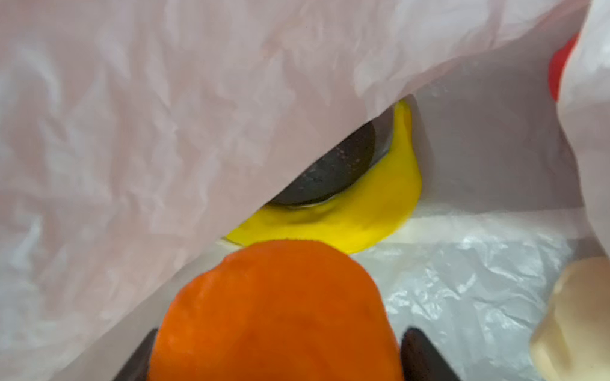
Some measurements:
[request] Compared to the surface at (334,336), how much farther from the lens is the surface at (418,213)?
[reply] 156 mm
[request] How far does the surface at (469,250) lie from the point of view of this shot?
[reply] 224 mm
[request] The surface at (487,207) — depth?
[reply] 221 mm
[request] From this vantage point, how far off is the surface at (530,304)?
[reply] 212 mm
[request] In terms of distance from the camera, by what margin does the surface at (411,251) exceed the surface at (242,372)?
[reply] 162 mm
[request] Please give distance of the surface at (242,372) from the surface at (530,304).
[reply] 181 mm
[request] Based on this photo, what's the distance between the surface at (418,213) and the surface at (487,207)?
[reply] 35 mm
